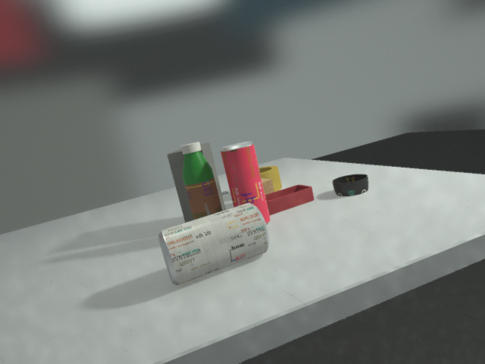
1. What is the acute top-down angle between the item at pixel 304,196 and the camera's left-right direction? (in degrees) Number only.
21
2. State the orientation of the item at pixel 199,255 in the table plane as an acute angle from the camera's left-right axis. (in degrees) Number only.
21
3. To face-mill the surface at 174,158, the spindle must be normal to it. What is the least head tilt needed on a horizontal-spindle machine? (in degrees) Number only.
0
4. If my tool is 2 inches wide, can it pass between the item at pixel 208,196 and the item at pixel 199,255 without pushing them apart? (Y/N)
Y
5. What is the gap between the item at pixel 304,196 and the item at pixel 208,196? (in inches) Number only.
3
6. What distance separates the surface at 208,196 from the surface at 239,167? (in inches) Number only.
3
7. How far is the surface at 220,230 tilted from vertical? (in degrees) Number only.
38
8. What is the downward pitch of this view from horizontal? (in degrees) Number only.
10
